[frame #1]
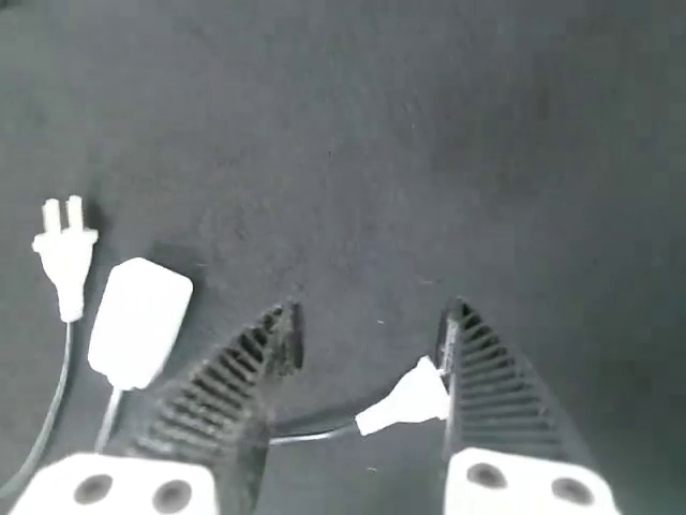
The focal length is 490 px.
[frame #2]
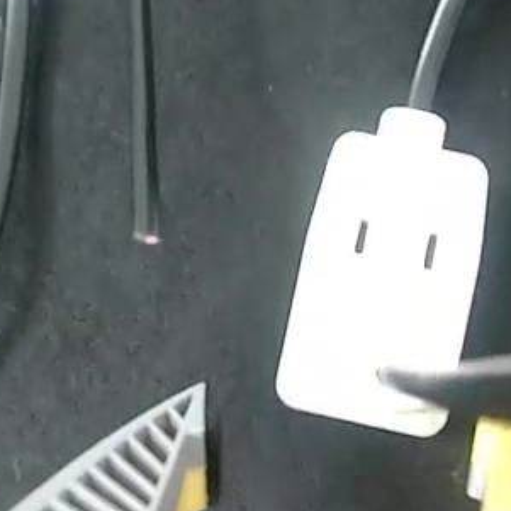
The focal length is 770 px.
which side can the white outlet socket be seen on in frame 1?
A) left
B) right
A
